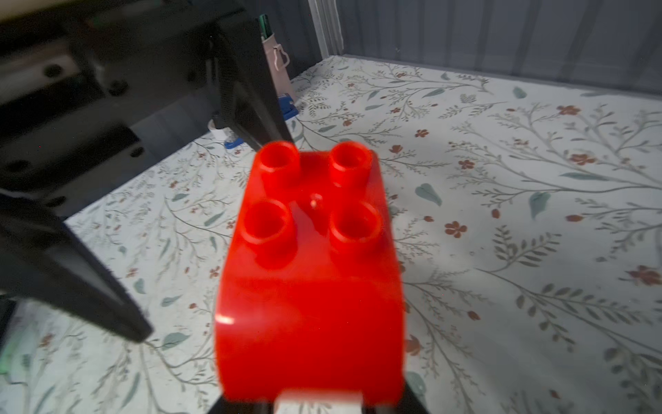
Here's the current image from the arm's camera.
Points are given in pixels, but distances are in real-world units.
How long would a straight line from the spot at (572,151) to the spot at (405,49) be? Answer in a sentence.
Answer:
From the spot at (572,151) to the spot at (405,49) it is 34.0 cm.
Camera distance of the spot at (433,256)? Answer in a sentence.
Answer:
In camera coordinates, the spot at (433,256) has a depth of 19.7 cm.
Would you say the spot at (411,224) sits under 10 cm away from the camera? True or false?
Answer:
False
